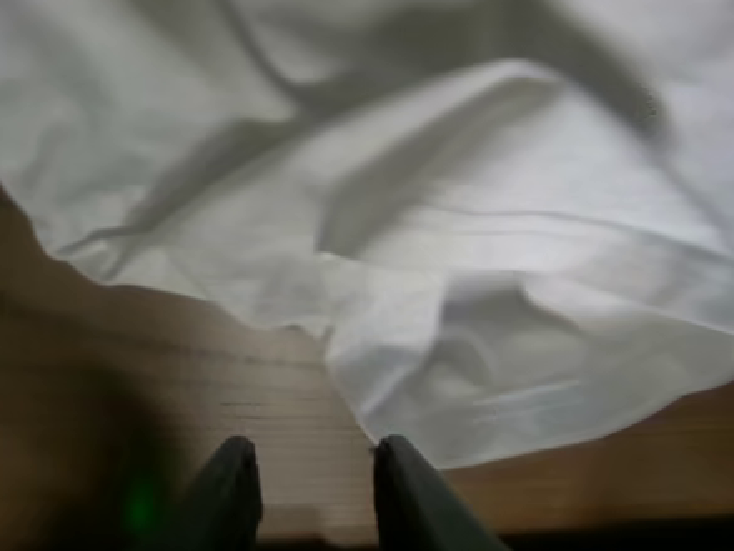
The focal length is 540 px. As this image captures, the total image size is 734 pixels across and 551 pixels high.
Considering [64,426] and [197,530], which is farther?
[64,426]

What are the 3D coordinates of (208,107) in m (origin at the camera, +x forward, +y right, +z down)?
(0.160, -0.048, -0.051)

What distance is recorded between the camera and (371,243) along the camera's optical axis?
0.541 ft

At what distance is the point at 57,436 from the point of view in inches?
8.06

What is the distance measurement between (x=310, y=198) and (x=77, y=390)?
0.118 meters

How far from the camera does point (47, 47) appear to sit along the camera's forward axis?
14.2 centimetres

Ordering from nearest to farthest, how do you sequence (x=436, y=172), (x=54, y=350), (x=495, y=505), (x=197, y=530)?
(x=197, y=530)
(x=436, y=172)
(x=54, y=350)
(x=495, y=505)

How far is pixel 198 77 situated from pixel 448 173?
7.8 cm

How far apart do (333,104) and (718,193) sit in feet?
0.511

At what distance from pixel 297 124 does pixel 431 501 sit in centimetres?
12.9

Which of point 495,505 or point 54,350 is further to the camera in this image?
point 495,505

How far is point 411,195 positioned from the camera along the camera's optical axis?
0.159 m

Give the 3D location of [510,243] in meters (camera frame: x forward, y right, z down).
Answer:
(0.168, 0.043, -0.010)

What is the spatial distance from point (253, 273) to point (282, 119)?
0.050 metres

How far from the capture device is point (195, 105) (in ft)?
0.520

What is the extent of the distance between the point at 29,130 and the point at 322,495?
0.196 m

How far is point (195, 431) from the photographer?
21.9 cm

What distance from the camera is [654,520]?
32.4 cm

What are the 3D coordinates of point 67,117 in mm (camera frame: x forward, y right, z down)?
(151, -89, -47)

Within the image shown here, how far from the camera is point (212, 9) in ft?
0.484

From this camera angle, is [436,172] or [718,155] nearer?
[436,172]

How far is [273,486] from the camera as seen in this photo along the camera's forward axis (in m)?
0.245

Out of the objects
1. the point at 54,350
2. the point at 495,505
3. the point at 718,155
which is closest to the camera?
the point at 54,350
